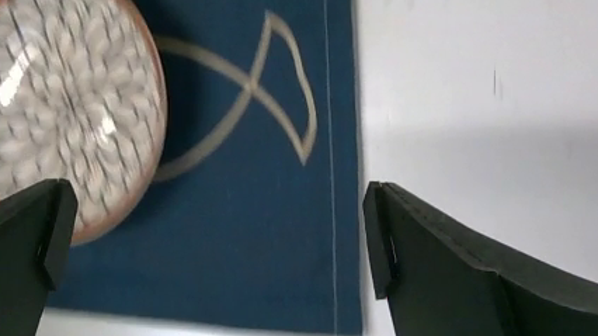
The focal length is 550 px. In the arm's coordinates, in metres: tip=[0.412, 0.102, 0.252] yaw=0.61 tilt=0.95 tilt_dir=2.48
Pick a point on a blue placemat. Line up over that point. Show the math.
Blue placemat: pixel (243, 239)
Spot straight below the gripper: (367, 158)
Gap right in the picture ~ -0.086 m
Gap up in the picture ~ -0.059 m
Picture right, in the arm's axes = (cos(yaw), sin(yaw)) = (cos(0.61), sin(0.61)) = (0.820, 0.573)
Picture up, in the arm's axes = (-sin(yaw), cos(yaw)) = (-0.573, 0.820)
Move = gap right * picture right + gap up * picture up = -0.086 * (0.820, 0.573) + (-0.059) * (-0.573, 0.820) = (-0.037, -0.098) m
Target = tip + move = (0.412, 0.102) + (-0.037, -0.098) = (0.375, 0.004) m
Length of the move = sqrt((-0.037)**2 + (-0.098)**2) = 0.105 m
Lined up already (within 0.02 m)? 0.105 >= 0.02, so no
